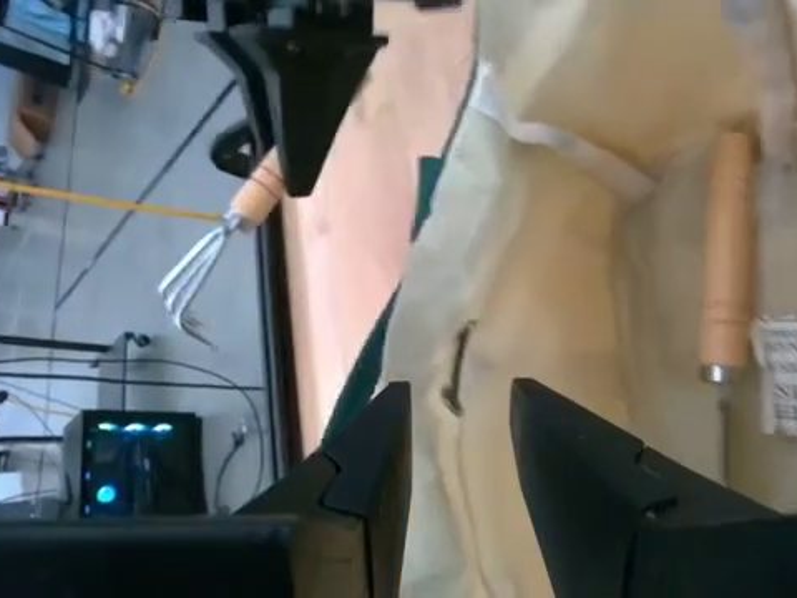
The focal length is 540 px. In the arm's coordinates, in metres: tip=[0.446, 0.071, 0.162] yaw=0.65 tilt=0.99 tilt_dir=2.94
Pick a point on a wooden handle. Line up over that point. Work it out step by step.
Wooden handle: pixel (731, 215)
Going straight down, the gripper lands at: (715, 442)
Error right in the picture ≈ 0.025 m
Error up in the picture ≈ 0.089 m
Picture right, in the arm's axes = (cos(yaw), sin(yaw)) = (cos(0.65), sin(0.65)) = (0.796, 0.605)
Picture up, in the arm's axes = (-sin(yaw), cos(yaw)) = (-0.605, 0.796)
Move = error right * picture right + error up * picture up = 0.025 * (0.796, 0.605) + 0.089 * (-0.605, 0.796) = (-0.034, 0.086) m
Target = tip + move = (0.446, 0.071) + (-0.034, 0.086) = (0.412, 0.157) m
Length of the move = sqrt((-0.034)^2 + 0.086^2) = 0.092 m
Lined up before moving (within 0.02 m)? 0.092 >= 0.02, so no
